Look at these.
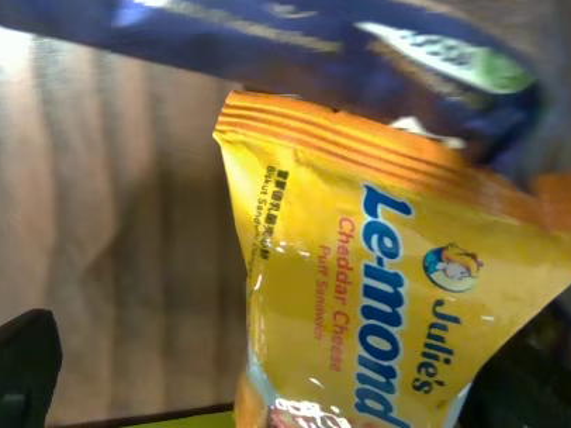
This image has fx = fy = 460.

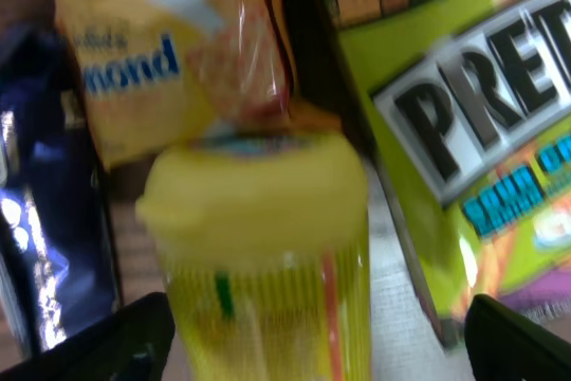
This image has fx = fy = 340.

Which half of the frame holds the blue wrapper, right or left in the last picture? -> left
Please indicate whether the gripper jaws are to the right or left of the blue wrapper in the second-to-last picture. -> left
